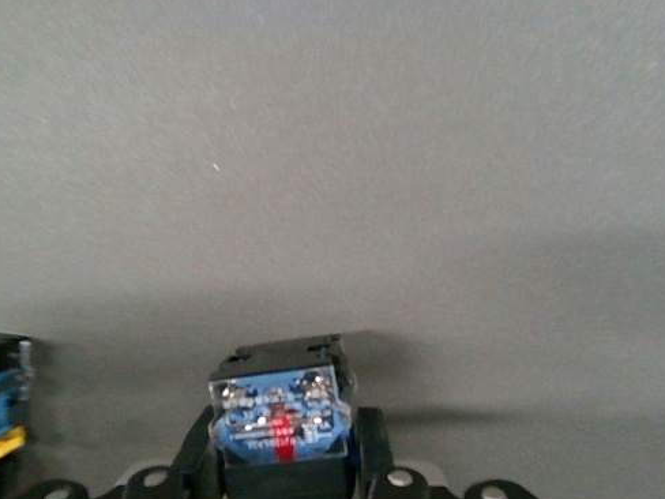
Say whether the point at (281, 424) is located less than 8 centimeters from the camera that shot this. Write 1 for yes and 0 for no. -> 0
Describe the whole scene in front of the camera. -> A plain grey surface fills most of the view, with soft shadows across its lower part. Along the bottom edge there is a black device with a blue circuit board and a red marking, held between black brackets with round silvery fasteners. Part of another dark object with blue and yellow on it shows at the left edge.
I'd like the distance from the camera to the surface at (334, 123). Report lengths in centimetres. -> 16.8 centimeters.
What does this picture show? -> It shows a mostly bare grey surface with some black mechanical parts and a blue circuit board along the bottom.
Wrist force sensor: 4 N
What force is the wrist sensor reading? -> 4 N
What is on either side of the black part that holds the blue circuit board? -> Black brackets are next to it on both sides.
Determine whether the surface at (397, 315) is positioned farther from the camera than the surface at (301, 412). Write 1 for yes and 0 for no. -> 1
